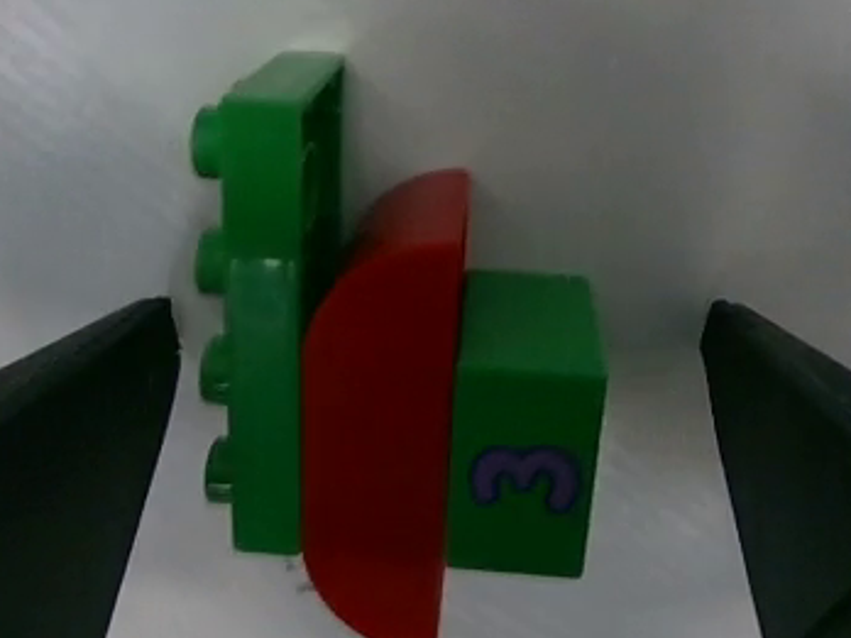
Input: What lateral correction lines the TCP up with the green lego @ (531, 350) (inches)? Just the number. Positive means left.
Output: -0.5
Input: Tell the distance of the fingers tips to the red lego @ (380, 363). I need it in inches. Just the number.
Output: 1.2
